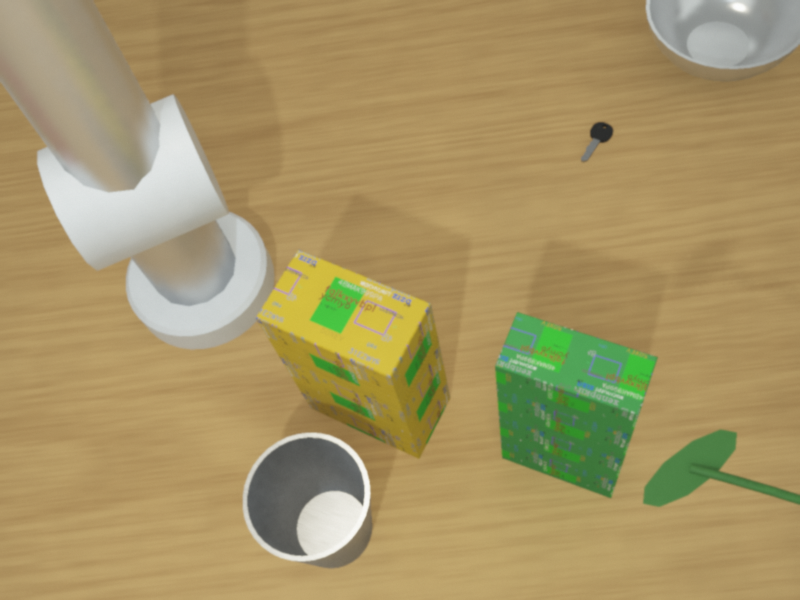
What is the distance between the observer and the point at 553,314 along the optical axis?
2.458 ft

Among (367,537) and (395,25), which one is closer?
(367,537)

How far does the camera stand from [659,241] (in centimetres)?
76.7

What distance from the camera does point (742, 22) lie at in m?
0.853

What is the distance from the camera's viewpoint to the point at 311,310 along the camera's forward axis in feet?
1.911

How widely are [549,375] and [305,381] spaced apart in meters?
0.210

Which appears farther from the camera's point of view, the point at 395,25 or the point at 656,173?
the point at 395,25

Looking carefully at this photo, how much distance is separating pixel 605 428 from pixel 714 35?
0.475 meters

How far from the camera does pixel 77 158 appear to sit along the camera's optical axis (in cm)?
58.3

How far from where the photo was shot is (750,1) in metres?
0.850

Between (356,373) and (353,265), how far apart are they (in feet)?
0.734

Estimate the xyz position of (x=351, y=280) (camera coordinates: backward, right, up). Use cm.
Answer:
(-58.9, -3.1, 1.3)

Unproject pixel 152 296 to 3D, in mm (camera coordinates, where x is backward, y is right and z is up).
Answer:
(-763, -207, 3)

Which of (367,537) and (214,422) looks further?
(214,422)

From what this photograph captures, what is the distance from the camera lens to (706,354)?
0.718 m

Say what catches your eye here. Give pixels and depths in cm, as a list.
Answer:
- cup (310,501): 69.9 cm

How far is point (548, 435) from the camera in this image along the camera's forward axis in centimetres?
60.6

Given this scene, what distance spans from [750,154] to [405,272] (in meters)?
0.319
